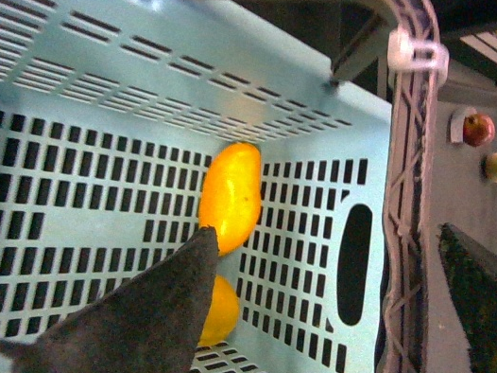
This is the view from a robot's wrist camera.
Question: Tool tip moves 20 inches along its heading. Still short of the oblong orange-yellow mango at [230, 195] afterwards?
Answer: No.

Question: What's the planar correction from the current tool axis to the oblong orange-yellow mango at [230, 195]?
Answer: Left: 2.6 inches and down: 5.9 inches.

